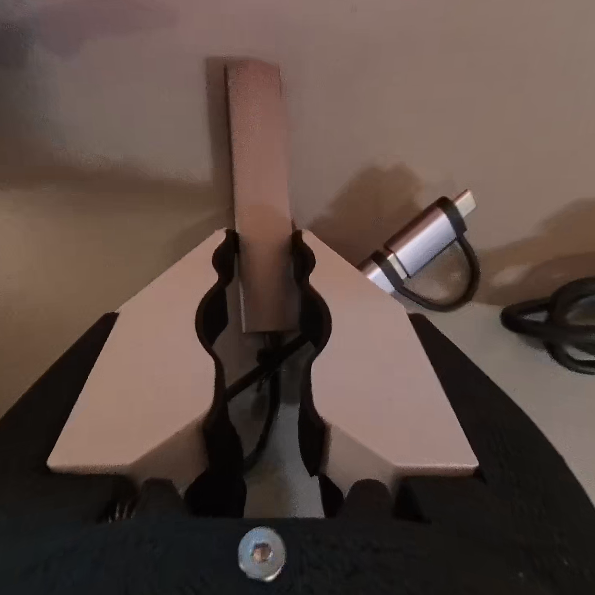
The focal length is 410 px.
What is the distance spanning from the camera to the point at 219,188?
0.16 metres

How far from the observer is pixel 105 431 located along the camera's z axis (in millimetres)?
68

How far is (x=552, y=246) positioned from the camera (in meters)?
0.15

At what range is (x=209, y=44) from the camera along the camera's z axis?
6.63 inches

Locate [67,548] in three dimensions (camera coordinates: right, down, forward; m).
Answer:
(-0.029, 0.031, 0.051)

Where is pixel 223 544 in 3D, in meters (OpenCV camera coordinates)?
(-0.010, 0.030, 0.053)

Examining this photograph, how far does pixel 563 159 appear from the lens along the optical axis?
0.15m

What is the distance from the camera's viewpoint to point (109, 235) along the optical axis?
162mm

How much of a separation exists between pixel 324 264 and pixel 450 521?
6.8cm

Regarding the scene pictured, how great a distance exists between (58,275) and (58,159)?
0.171 ft

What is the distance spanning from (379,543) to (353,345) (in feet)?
0.13

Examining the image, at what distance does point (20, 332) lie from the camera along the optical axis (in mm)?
159

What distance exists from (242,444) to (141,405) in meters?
0.08

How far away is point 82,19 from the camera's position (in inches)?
6.84

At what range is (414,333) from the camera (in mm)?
92

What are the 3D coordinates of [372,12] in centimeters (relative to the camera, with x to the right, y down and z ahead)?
(3.0, -12.0, 16.5)
